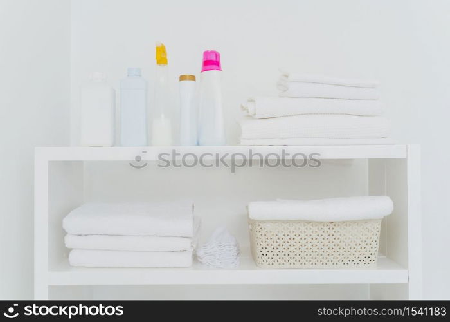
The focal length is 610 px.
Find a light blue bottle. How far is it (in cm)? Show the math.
Position in the image: (133, 109)
Endpoints: (133, 67), (133, 145)
Apparent size = 145 − 67 = 78 px
Physical size ≈ 20.7 cm
Distance from the camera = focal length × physical size ÷ apparent size = 610 × 20.7 ÷ 78 = 161.9 cm
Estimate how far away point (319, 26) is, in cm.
191.8
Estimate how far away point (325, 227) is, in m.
1.60
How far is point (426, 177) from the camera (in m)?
1.91
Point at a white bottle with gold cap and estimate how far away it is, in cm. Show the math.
Position in the image: (188, 111)
Endpoints: (187, 75), (188, 145)
Apparent size = √((188 − 187)² + (145 − 75)²) = 70 px
Physical size ≈ 18.9 cm
Distance from the camera = focal length × physical size ÷ apparent size = 610 × 18.9 ÷ 70 = 164.7 cm
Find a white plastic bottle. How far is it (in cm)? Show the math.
Position in the image: (162, 102)
Endpoints: (162, 43), (162, 145)
Apparent size = 145 − 43 = 102 px
Physical size ≈ 27.4 cm
Distance from the camera = focal length × physical size ÷ apparent size = 610 × 27.4 ÷ 102 = 163.9 cm
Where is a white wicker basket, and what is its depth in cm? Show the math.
Position in the image: (314, 243)
Endpoints: (250, 243), (377, 243)
Apparent size = 377 − 250 = 127 px
Physical size ≈ 33.3 cm
Distance from the camera = focal length × physical size ÷ apparent size = 610 × 33.3 ÷ 127 = 159.9 cm
